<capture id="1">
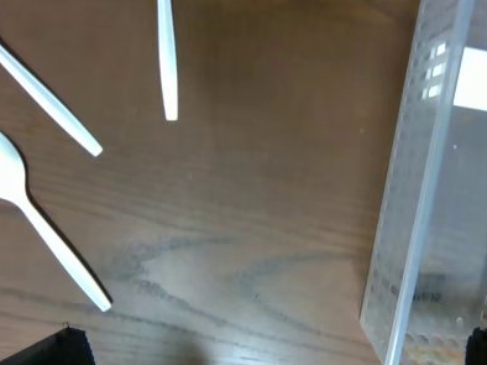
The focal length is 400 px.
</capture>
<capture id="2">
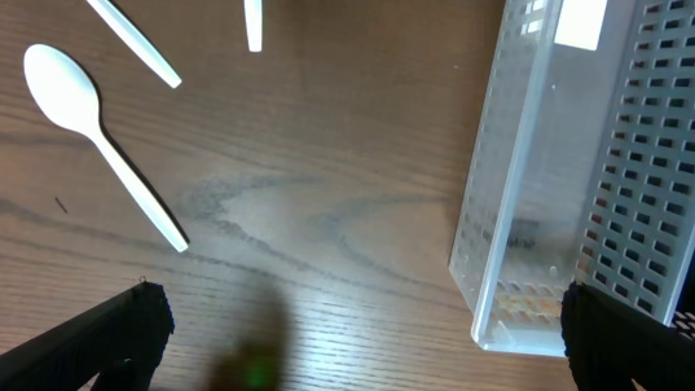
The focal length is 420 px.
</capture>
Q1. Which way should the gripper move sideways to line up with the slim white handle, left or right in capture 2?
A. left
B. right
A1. A.

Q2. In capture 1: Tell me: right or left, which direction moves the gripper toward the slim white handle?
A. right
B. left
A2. B.

